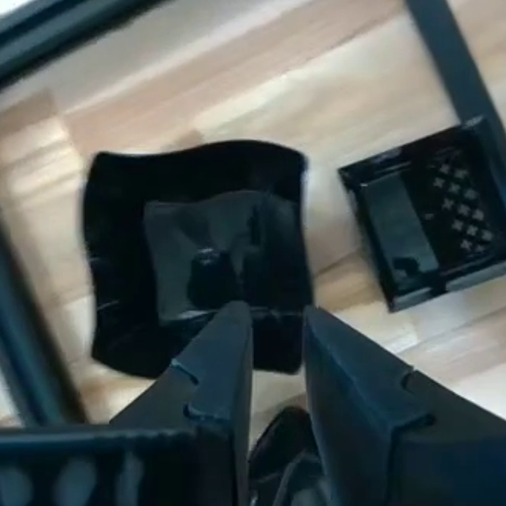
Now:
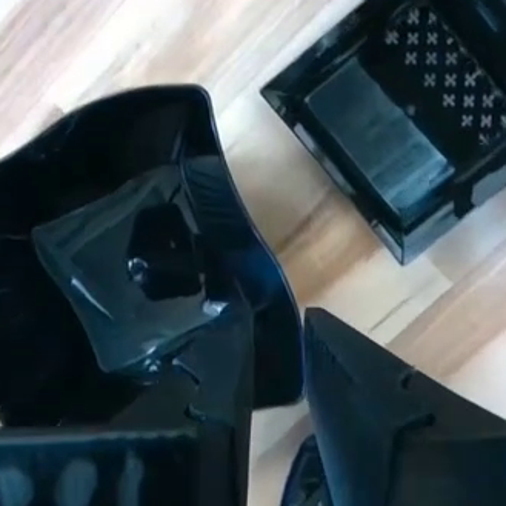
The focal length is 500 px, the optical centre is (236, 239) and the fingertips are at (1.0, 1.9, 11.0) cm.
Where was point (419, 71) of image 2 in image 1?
[441, 194]
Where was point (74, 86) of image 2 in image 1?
[212, 121]
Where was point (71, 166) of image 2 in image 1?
[196, 173]
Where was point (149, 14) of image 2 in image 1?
[281, 95]
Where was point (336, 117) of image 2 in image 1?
[376, 203]
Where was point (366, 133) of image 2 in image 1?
[392, 221]
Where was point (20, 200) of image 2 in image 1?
[154, 182]
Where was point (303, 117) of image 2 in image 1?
[357, 196]
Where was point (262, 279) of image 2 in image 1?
[297, 292]
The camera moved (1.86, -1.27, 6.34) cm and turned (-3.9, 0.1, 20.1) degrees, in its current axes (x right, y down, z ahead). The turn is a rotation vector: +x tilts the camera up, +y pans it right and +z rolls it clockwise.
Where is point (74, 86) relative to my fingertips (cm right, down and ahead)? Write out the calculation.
Match in image 1: (212, 121)
Lens distortion: small
With the camera's turn undone = (212, 121) rotated by (3.9, -0.1, -20.1) degrees = (165, 101)
Shift in x = 165 - 74 = 91 px
Pixels from centre = 165 - 236 = -71 px
Depth = (focal length × move right - pixels from centre × move ahead) / shift = (500 × 1.86 - (-71) × 6.34) / 91 = (930 - (-450.14)) / 91 = 1380.14 / 91 = 15.2 cm
Right of the camera = (x - centre x) × depth / focal length = (74 - 236) × 15.2 / 500 = -4.9 cm
Down from the camera = (y - centre y) × depth / focal length = (86 - 239) × 15.2 / 500 = -4.7 cm
From the fingertips = (right, down, depth) - fingertips = (-4.9, -4.7, 15.2) - (1.0, 1.9, 11.0) = (-5.9, -6.6, 4.2) cm
Would the fingertips close on that exact spot? no
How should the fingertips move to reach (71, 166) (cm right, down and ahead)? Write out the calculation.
Match in image 1: (196, 173)
Lens distortion: small
With the camera's turn undone = (196, 173) rotated by (3.9, -0.1, -20.1) degrees = (168, 157)
Shift in x = 168 - 71 = 97 px
Pixels from centre = 168 - 236 = -68 px
Depth = (focal length × move right - pixels from centre × move ahead) / shift = (500 × 1.86 - (-68) × 6.34) / 97 = (930 - (-431.12)) / 97 = 1361.12 / 97 = 14.0 cm
Right of the camera = (x - centre x) × depth / focal length = (71 - 236) × 14.0 / 500 = -4.6 cm
Down from the camera = (y - centre y) × depth / focal length = (166 - 239) × 14.0 / 500 = -2.0 cm
From the fingertips = (right, down, depth) - fingertips = (-4.6, -2.0, 14.0) - (1.0, 1.9, 11.0) = (-5.6, -3.9, 3.0) cm
Would the fingertips close on that exact spot? no
